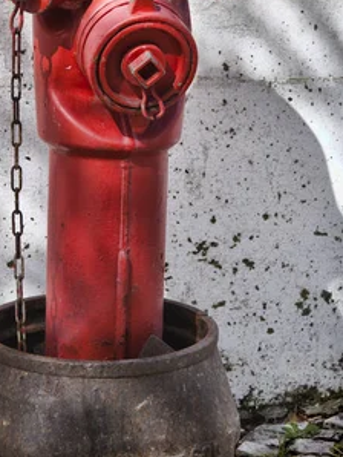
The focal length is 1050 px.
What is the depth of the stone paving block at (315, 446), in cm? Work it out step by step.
Edge pixels: (290, 446), (333, 448)
Physical size ≈ 14.4 cm
Size in pixels = √((333 - 290)² + (448 - 446)²) = 43 px
Distance from the camera = focal length · physical size / size in pixels = 1050 · 14.4 / 43 = 351.6 cm
